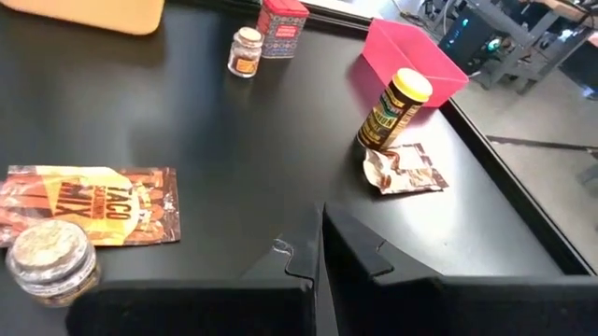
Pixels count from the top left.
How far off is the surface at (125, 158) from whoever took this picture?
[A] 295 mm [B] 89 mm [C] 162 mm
[A] 295 mm
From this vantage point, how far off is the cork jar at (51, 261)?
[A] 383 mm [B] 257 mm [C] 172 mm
[C] 172 mm
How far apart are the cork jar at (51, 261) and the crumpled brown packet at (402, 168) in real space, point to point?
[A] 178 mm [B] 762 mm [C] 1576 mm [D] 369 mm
[D] 369 mm
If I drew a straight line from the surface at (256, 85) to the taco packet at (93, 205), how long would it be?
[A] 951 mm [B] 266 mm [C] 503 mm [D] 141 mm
[B] 266 mm
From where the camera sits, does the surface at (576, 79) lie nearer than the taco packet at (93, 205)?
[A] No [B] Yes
[A] No
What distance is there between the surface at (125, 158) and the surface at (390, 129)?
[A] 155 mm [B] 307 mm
[B] 307 mm
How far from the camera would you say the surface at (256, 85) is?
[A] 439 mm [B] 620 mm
[A] 439 mm
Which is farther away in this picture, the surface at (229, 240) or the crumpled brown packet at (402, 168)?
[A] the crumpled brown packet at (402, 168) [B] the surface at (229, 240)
[A] the crumpled brown packet at (402, 168)
